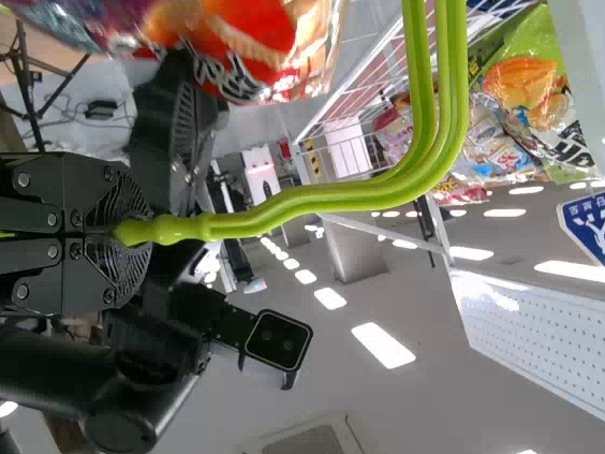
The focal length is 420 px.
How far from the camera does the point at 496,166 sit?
0.613m

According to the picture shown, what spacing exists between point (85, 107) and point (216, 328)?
3097mm

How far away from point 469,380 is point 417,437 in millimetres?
758

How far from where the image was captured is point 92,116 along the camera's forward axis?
3.020 m

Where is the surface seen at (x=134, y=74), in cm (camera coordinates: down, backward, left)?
(-93.8, -256.9, 103.4)

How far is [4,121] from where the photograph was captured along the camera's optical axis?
1.576 meters

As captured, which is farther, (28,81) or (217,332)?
(28,81)

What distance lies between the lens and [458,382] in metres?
3.202

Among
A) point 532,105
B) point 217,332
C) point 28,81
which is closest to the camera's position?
point 217,332

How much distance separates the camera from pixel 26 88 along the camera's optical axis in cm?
149.3

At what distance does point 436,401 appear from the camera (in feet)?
9.927

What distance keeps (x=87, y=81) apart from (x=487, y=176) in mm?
2563

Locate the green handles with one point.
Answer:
(273, 211)

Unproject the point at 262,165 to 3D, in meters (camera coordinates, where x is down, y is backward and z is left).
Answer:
(-1.049, -7.259, 0.695)

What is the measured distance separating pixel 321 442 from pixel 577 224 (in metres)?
2.210

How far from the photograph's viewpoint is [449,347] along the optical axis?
378.1cm

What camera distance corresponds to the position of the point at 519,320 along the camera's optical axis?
0.720 m

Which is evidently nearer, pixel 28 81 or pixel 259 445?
pixel 28 81
